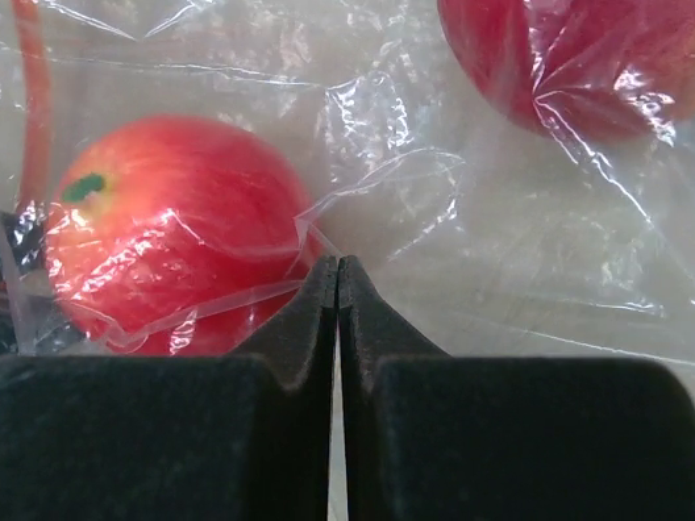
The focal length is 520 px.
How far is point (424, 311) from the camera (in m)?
0.181
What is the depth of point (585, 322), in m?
0.165
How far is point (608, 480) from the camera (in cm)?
3.0
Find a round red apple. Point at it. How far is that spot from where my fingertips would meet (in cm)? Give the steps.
Where the fingertips would meet: pixel (337, 267), depth ~ 15.0 cm
Round red apple: pixel (173, 230), depth ~ 12.5 cm
Forward = object depth - fingertip depth = 12.5 - 15.0 = -2.5 cm
Right of the fingertips ~ -4.0 cm
Down from the fingertips ~ -1.1 cm
Straight-line distance = sqrt(forward**2 + right**2 + down**2) = sqrt((-2.5)**2 + (-4.0)**2 + (-1.1)**2) = 4.8 cm
